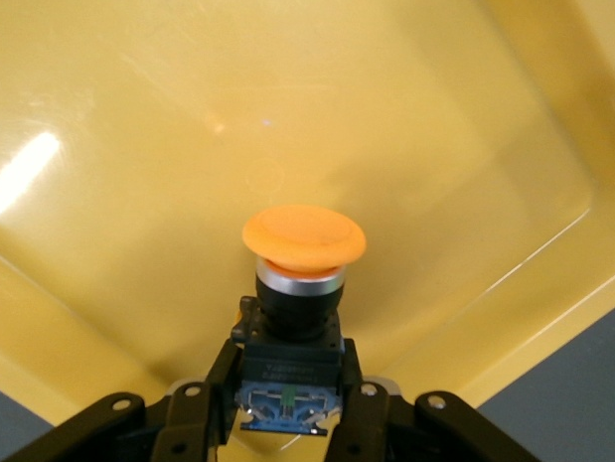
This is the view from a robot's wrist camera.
Prompt: Camera distance of the spot at <192, 189> (mm)? No need to be exact.
Response: 162

Prompt: How far away from the viewer does the spot at <13, 421> sit (mm)? No need to be exact.
Response: 194

Prompt: How far into the scene is the yellow-capped button at pixel <301, 239>, counting from the camera (mm)? No need to be exact.
Response: 118

Prompt: Tell me the distance from the viewpoint to the spot at <1, 220>. Measure in mm. No need to be exact.
Response: 160

Prompt: So how far is the spot at <192, 189> from the yellow-capped button at pixel <301, 239> (mm)? No need to be exact.
Response: 67

